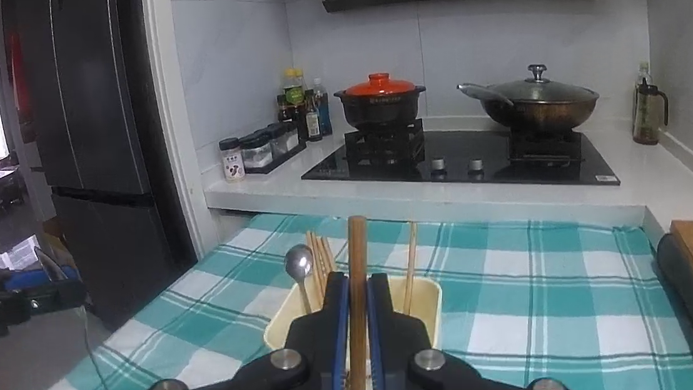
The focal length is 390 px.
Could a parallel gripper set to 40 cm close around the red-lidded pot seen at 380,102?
yes

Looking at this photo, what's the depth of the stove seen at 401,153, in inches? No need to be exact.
39 in from the camera.

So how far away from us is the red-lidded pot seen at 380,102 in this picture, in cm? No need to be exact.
Maybe 95 cm.

